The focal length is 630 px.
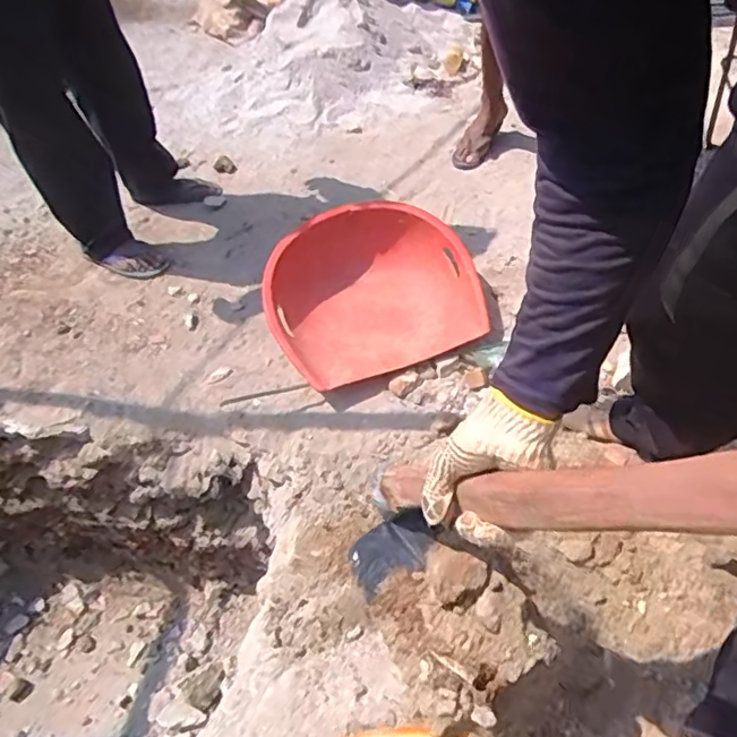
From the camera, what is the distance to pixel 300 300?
1.44 m

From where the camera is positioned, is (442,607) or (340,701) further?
(340,701)

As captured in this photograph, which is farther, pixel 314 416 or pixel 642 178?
pixel 314 416

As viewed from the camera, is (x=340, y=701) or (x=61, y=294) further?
(x=61, y=294)

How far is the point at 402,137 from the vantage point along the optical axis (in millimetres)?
2104

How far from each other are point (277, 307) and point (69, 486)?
25.67 inches

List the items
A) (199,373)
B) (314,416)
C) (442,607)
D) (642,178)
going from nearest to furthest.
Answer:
(642,178)
(442,607)
(314,416)
(199,373)

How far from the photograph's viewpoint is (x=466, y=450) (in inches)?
20.69

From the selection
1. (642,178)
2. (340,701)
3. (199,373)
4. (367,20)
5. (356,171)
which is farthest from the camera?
(367,20)

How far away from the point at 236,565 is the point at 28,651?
69.4 centimetres

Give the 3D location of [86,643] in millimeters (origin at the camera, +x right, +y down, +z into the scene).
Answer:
(-760, 739, 1820)

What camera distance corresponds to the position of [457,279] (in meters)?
1.40

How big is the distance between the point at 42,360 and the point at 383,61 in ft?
5.60

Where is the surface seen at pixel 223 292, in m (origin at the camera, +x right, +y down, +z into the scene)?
(-0.372, -0.201, 1.640)

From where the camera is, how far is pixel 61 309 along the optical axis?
1.69 m

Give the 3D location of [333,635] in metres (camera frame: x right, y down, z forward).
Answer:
(-0.053, 0.425, 1.049)

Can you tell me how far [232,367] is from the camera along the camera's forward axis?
4.707 ft

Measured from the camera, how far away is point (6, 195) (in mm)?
2301

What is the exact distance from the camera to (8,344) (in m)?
1.64

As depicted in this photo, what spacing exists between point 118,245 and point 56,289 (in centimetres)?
20.2

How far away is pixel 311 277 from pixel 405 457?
51.3cm

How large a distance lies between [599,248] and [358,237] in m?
1.11

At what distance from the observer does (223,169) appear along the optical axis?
7.007ft
